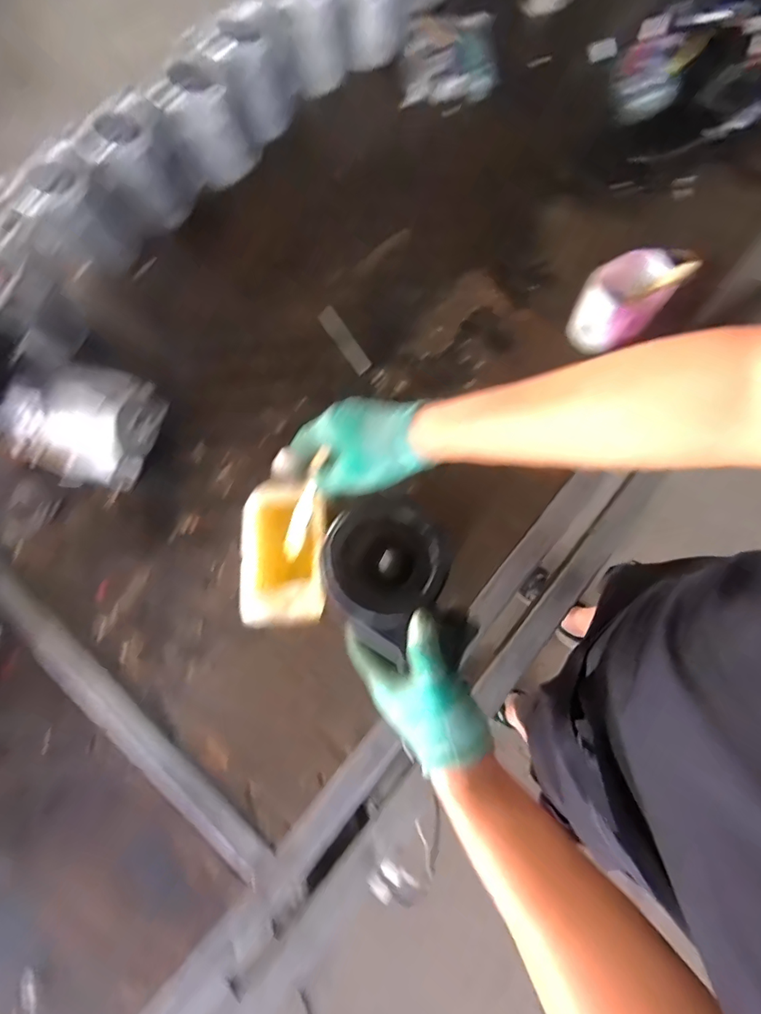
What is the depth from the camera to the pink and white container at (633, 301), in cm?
63.9
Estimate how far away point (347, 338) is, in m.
0.71
